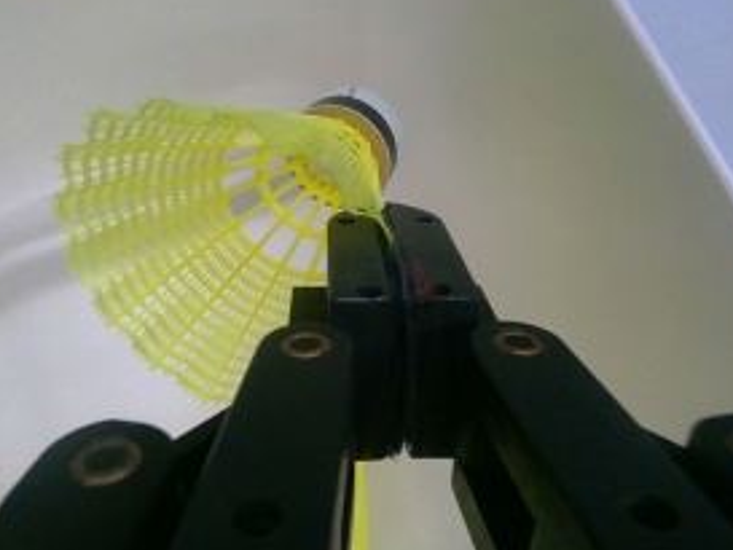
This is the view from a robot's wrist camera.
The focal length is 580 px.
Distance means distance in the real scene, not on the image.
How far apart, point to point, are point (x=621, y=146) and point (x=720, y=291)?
~7.6 cm
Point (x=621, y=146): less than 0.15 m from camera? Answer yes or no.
No
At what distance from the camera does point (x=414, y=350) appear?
~8.8 cm
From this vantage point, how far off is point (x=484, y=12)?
~27.3 cm
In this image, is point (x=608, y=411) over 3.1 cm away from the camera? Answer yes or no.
Yes
